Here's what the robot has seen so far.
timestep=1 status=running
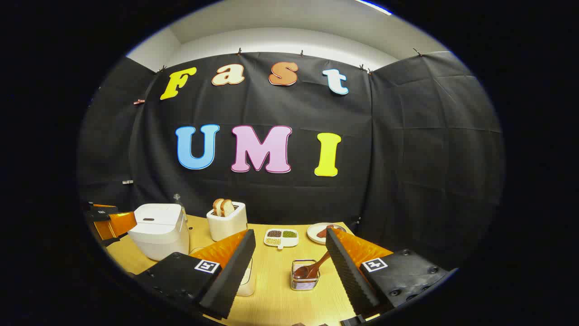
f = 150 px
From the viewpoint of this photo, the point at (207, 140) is 76.9 cm away.
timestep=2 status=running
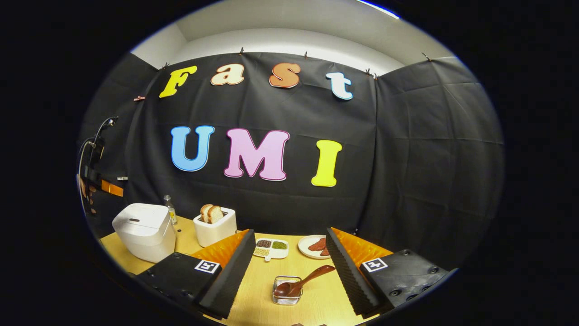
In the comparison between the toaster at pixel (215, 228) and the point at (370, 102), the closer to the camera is the toaster at pixel (215, 228).
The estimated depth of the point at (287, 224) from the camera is 83.2 cm.
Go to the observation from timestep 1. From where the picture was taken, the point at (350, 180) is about 95.4 cm away.
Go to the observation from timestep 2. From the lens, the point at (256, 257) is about 48.7 cm away.
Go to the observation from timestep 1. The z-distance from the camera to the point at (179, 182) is 74.3 cm.
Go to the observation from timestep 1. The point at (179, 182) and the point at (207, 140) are 37.8 cm apart.
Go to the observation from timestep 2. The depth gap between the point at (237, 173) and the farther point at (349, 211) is 11.9 cm.
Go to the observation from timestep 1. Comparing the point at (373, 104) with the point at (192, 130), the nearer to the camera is the point at (192, 130).
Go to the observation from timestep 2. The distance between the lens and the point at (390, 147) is 79.5 cm.
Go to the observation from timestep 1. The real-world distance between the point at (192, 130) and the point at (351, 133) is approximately 107.1 cm.
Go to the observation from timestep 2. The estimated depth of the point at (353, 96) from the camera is 89.9 cm.
